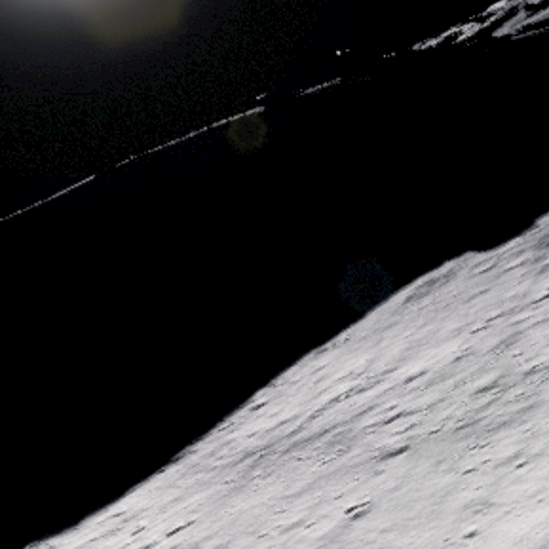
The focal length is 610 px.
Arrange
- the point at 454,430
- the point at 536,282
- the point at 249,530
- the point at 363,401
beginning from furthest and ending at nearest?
the point at 536,282 > the point at 363,401 > the point at 249,530 > the point at 454,430

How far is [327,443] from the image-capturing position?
24.3m

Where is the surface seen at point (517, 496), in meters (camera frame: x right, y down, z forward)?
(5.79, 5.14, 14.93)

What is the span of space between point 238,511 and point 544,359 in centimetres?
1203

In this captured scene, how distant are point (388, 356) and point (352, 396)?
325 cm

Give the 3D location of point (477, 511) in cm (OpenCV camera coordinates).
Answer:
(492, 557, 1523)

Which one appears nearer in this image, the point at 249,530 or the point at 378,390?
the point at 249,530

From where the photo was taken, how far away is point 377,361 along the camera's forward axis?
1170 inches

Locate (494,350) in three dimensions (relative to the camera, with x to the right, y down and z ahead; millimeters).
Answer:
(8550, 2792, 23660)

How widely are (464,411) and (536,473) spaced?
5067 millimetres

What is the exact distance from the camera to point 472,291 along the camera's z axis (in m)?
31.7

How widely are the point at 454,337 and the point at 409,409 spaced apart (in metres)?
5.71

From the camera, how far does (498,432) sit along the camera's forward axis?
59.3ft

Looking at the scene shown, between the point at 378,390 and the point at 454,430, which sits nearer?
the point at 454,430

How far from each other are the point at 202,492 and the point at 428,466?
40.7 feet

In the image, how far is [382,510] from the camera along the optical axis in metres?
17.6

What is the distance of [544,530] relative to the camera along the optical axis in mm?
13382

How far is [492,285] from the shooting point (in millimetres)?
30934

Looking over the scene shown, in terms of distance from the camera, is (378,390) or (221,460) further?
(221,460)

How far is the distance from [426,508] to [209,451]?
57.8ft

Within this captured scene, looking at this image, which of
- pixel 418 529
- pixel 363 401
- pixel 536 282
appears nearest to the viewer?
pixel 418 529

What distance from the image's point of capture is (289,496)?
71.5 feet

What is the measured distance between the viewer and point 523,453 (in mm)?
16453
